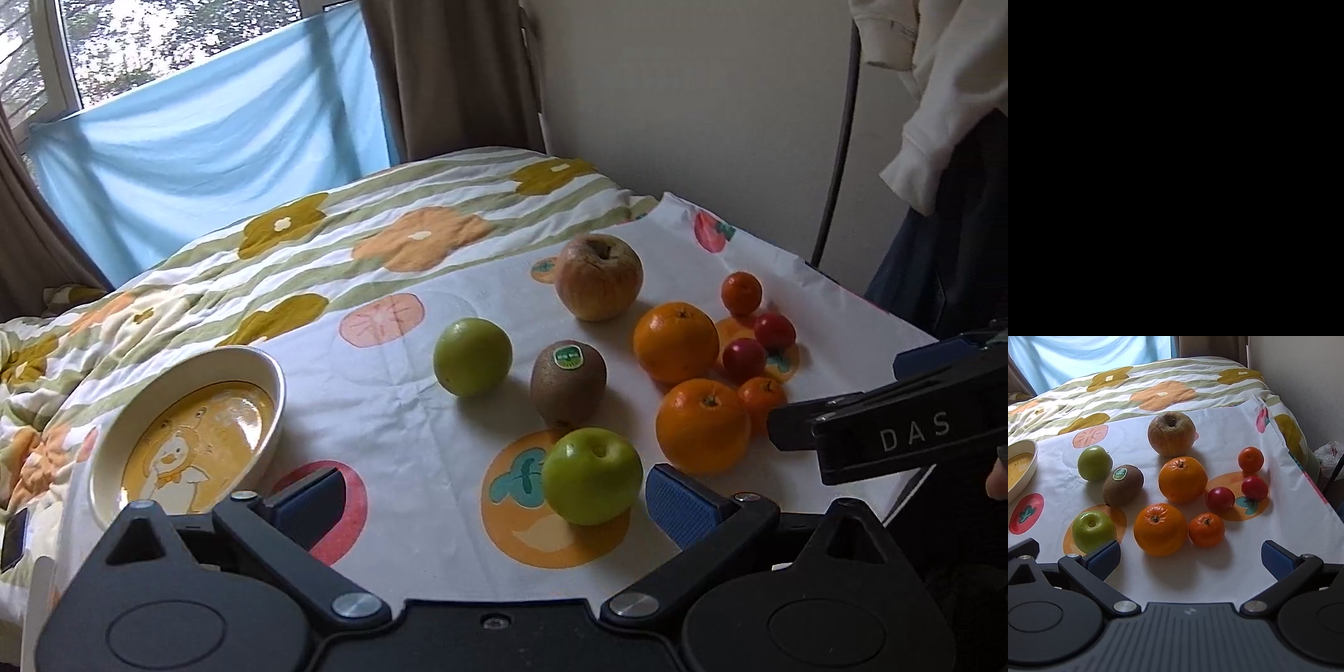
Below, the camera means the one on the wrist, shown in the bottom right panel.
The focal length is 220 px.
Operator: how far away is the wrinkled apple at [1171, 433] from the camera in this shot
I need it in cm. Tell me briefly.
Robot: The depth of the wrinkled apple at [1171, 433] is 30.7 cm.
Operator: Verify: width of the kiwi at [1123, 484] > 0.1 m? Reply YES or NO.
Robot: NO
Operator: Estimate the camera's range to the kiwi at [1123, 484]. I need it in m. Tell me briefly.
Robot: The depth of the kiwi at [1123, 484] is 0.275 m.
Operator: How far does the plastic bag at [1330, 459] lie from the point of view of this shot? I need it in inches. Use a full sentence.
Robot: The plastic bag at [1330, 459] is at a depth of 27.5 in.
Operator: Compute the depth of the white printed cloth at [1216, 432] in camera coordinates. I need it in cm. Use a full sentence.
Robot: From the viewpoint of this photo, the white printed cloth at [1216, 432] is 38.8 cm away.
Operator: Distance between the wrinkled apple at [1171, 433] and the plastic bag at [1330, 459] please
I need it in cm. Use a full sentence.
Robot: The straight-line distance between the wrinkled apple at [1171, 433] and the plastic bag at [1330, 459] is 67.8 cm.
